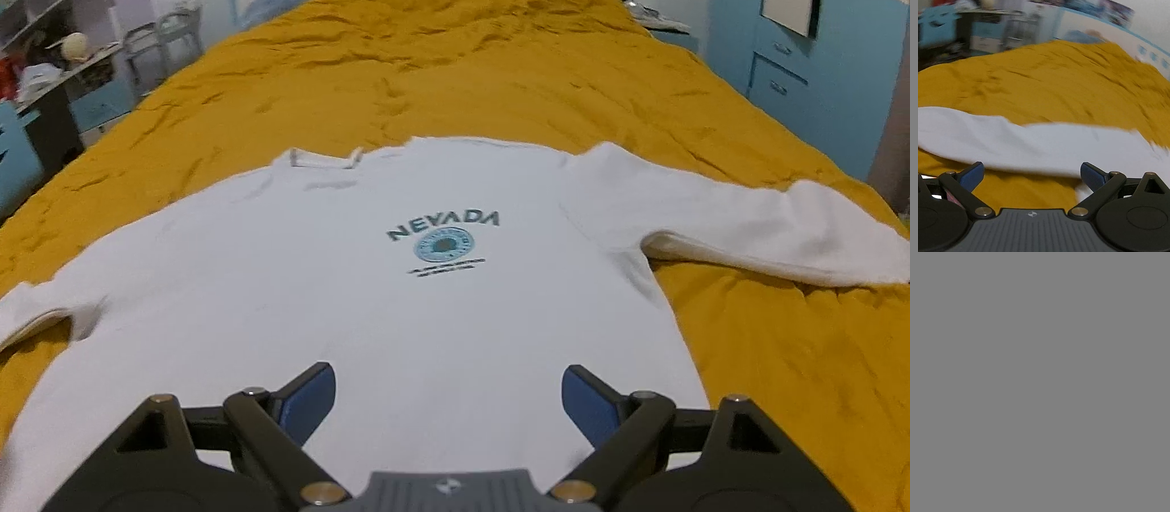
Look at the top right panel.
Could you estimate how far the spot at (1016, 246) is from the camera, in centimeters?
approx. 4.2 centimeters
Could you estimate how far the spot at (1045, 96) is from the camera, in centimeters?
approx. 50.8 centimeters
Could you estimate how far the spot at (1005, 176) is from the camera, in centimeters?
approx. 24.5 centimeters
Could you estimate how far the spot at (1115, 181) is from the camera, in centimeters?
approx. 8.7 centimeters
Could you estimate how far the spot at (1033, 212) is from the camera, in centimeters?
approx. 6.1 centimeters
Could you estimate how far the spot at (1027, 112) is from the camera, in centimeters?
approx. 40.7 centimeters
